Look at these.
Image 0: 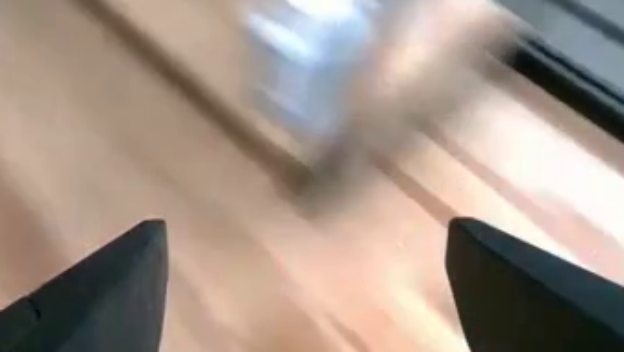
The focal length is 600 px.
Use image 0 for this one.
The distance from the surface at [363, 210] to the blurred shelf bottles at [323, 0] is 13.4 centimetres.
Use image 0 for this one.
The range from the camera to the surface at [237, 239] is 34.0 centimetres.
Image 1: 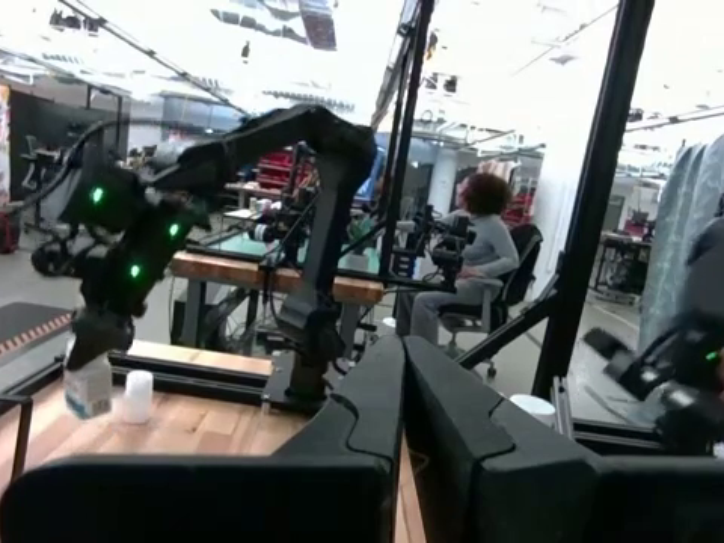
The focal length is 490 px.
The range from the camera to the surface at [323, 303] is 70.3 centimetres.
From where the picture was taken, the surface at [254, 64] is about 463.2 centimetres away.
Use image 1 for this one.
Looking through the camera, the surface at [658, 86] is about 383.9 centimetres away.
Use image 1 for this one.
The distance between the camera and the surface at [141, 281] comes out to 49.9 centimetres.
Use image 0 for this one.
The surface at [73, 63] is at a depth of 41.0 centimetres.
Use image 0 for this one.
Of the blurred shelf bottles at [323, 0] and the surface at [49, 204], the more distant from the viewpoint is the surface at [49, 204].
